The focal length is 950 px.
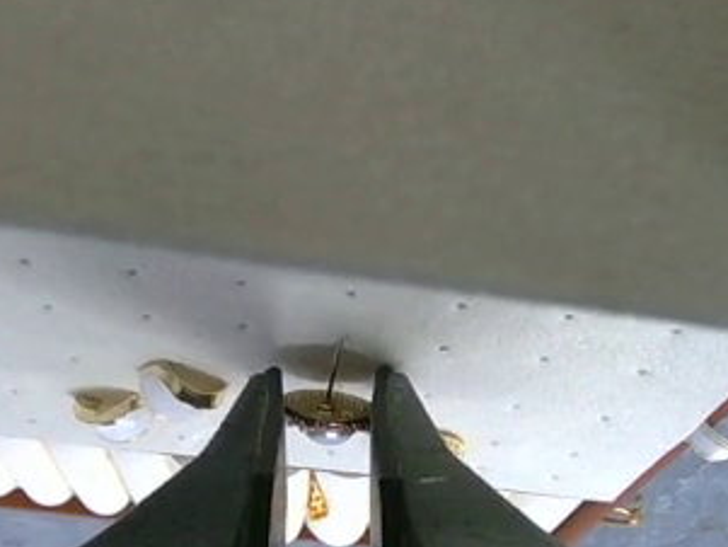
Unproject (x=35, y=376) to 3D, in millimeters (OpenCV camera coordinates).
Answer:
(-54, 17, 156)

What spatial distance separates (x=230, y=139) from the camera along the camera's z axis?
0.130 ft

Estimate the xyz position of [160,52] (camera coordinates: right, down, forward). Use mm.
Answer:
(-9, -10, 41)

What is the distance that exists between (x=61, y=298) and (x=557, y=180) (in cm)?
10.8

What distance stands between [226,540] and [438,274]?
49 mm

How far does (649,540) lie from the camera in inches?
12.35

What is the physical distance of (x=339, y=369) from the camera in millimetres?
145

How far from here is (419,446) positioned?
10.7cm

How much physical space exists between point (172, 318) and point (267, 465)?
4.4cm

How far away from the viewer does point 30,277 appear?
0.130 metres

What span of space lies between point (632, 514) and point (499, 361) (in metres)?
0.152

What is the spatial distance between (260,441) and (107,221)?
0.072 m

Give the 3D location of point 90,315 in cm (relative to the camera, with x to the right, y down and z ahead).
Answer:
(-4.0, 0.6, 13.8)

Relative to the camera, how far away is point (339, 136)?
40 millimetres

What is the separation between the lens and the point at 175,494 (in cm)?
9.2

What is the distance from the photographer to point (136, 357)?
148 mm

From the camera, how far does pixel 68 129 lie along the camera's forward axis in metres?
0.039

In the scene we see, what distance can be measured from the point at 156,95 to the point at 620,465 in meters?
0.148
